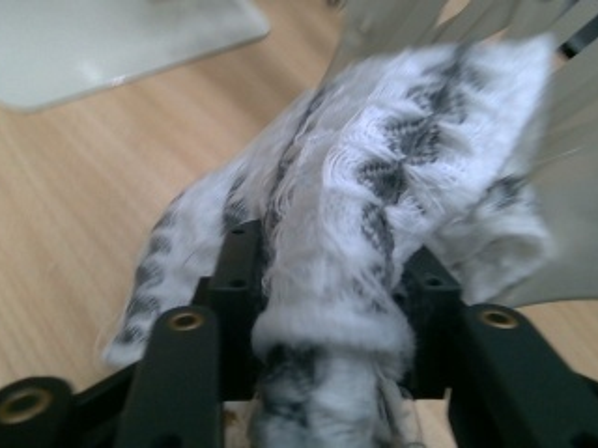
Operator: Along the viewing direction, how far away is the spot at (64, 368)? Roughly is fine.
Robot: About 11 cm.
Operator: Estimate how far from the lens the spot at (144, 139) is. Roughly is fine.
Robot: About 15 cm.
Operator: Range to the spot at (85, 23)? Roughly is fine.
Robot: About 17 cm.
